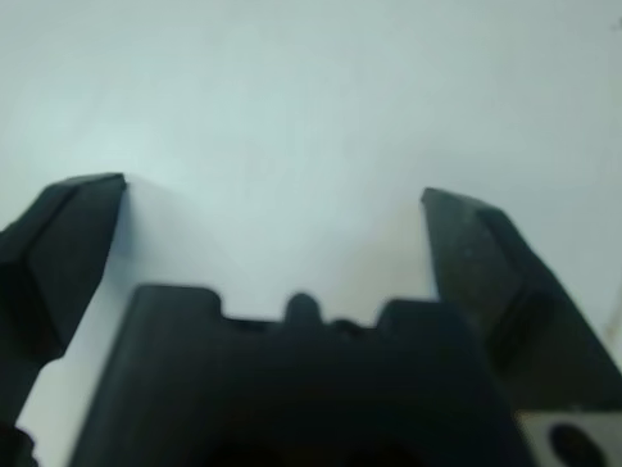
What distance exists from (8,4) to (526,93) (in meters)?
0.192

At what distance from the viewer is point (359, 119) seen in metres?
0.129

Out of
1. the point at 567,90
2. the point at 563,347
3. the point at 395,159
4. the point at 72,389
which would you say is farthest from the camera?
the point at 567,90

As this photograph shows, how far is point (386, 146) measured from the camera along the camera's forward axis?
0.421 feet

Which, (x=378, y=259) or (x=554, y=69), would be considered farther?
(x=554, y=69)

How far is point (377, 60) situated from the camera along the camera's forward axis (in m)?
0.138

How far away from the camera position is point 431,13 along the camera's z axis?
5.90 inches

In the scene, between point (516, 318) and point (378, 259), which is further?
point (378, 259)

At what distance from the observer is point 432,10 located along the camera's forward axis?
150 mm

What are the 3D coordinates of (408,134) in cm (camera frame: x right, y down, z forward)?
(3.3, -3.4, 13.1)

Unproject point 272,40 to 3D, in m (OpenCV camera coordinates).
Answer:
(-0.014, -0.070, 0.134)

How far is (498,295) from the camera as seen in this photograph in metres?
0.079

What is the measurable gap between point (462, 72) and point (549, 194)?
54 millimetres

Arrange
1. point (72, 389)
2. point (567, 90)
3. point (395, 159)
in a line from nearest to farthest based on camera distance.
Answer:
1. point (72, 389)
2. point (395, 159)
3. point (567, 90)

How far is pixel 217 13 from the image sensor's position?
134mm

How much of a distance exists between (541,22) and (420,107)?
73mm

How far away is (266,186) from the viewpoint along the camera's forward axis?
118 mm

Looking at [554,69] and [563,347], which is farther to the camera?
[554,69]

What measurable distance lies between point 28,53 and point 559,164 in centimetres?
19.0

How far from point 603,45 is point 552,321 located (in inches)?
5.90

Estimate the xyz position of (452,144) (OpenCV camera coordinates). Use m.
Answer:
(0.048, -0.031, 0.134)

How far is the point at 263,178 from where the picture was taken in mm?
118

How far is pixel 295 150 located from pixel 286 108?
16mm
